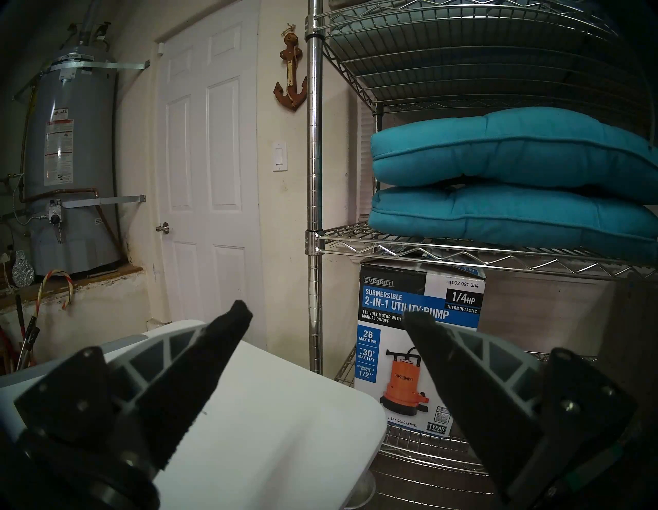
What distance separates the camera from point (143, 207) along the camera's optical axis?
143.5 cm

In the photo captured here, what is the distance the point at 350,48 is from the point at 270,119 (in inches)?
24.49

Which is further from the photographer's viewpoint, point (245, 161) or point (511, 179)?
point (245, 161)

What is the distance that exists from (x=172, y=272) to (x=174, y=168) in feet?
2.042

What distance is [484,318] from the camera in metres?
0.776

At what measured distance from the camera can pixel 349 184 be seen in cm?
90.7

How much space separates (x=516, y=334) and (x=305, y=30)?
3.235ft

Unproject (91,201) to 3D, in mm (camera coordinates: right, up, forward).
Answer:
(-1357, 291, 1209)

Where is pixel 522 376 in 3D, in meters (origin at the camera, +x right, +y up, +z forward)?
(0.053, -0.034, 0.060)

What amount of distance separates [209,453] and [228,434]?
3.1cm

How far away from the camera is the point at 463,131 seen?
31.1cm

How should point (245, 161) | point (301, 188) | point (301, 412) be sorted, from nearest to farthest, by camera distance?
1. point (301, 412)
2. point (301, 188)
3. point (245, 161)

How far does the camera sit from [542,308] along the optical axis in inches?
27.68

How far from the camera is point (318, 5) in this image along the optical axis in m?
0.345

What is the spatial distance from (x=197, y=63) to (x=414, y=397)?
65.53 inches

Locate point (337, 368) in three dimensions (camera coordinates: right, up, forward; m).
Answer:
(0.045, -0.500, 1.053)

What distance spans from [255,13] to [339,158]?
829 millimetres

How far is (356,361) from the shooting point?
47.8 cm

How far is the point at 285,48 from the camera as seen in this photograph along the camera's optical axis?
35.14 inches

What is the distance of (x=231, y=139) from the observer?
111.5 centimetres

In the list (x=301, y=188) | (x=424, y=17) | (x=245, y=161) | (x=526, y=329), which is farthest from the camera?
(x=245, y=161)

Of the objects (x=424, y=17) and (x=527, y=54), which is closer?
(x=424, y=17)

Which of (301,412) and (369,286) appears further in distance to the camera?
(369,286)
